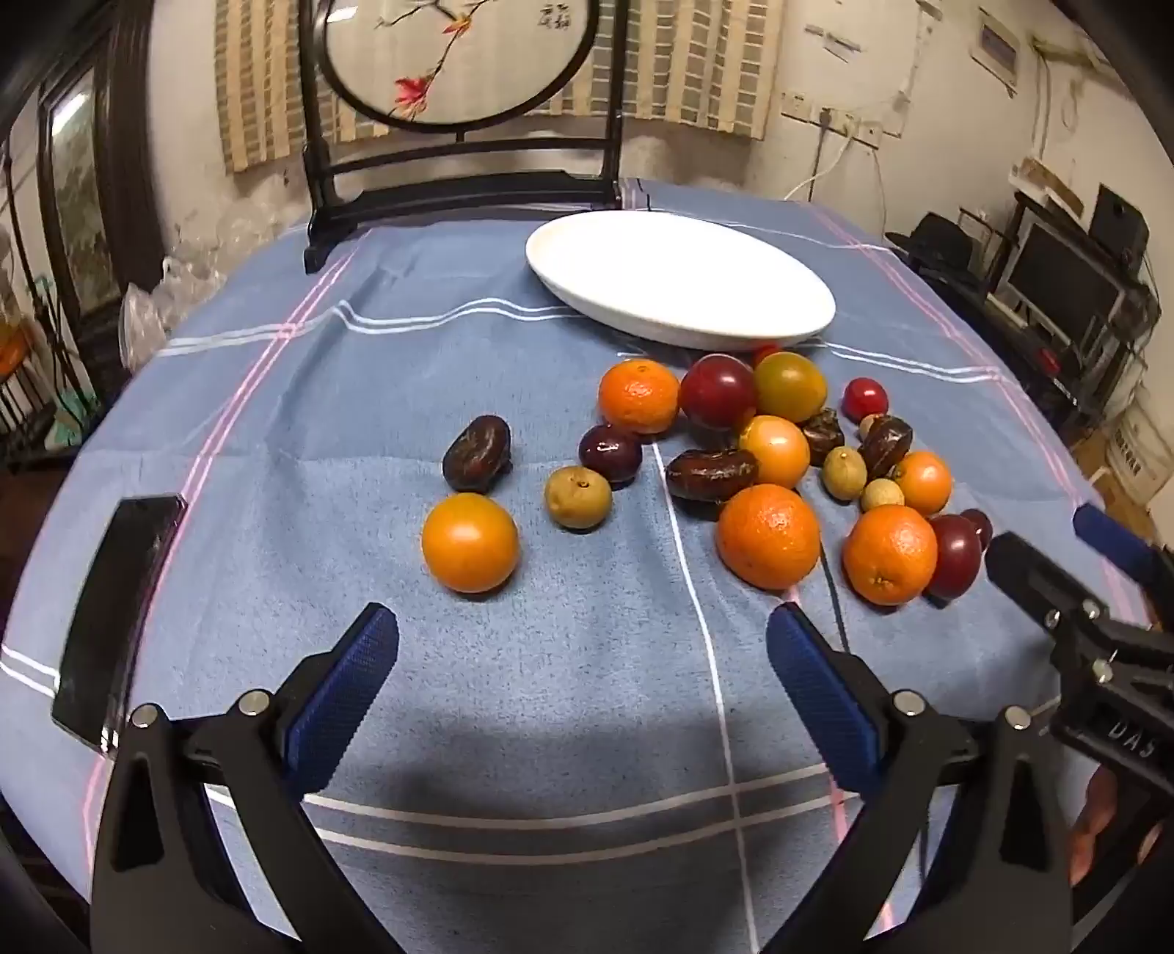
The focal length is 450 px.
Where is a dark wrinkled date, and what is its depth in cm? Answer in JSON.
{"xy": [478, 455], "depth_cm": 19.3}
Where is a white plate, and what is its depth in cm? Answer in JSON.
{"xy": [662, 276], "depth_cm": 36.0}
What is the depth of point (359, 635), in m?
0.087
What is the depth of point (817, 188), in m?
0.953
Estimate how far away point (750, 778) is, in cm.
12.5
